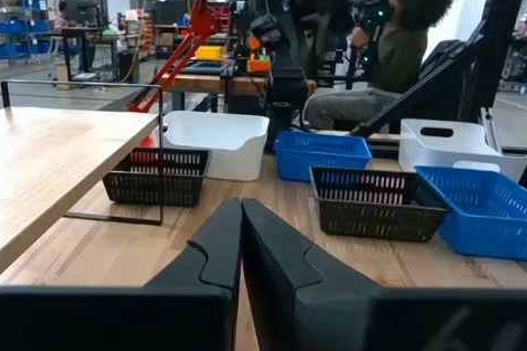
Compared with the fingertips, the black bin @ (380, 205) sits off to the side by 0.188 meters to the right.
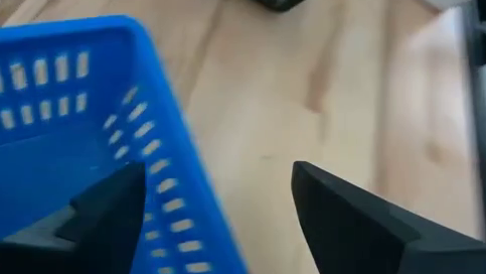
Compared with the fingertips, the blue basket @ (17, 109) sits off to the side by 0.078 meters to the left.
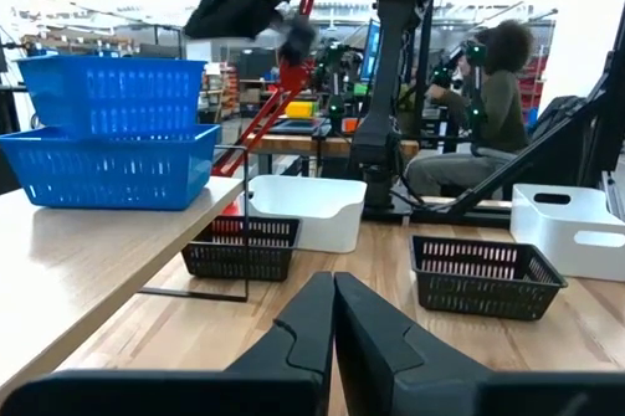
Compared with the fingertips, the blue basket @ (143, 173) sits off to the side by 0.142 meters to the left.
